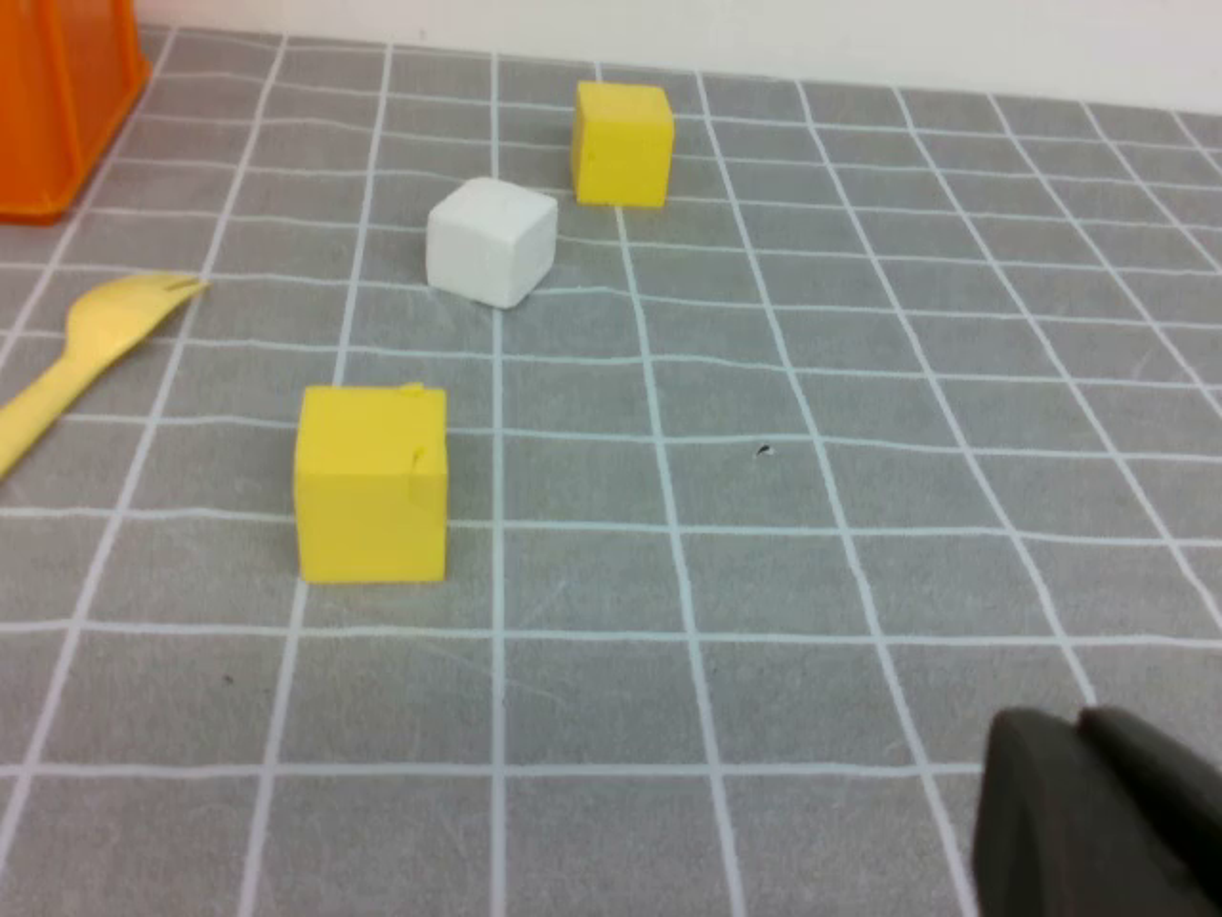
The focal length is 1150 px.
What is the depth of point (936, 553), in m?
0.315
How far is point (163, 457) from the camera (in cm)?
30.9
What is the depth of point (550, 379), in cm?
35.6
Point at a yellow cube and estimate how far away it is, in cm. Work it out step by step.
Location: (371, 472)
Endpoints: (370, 388), (370, 581)
Size in the image = 581 - 388 = 193 px
Actual size ≈ 4.7 cm
Depth = focal length × actual size / size in the image = 1150 × 4.7 / 193 = 28.0 cm
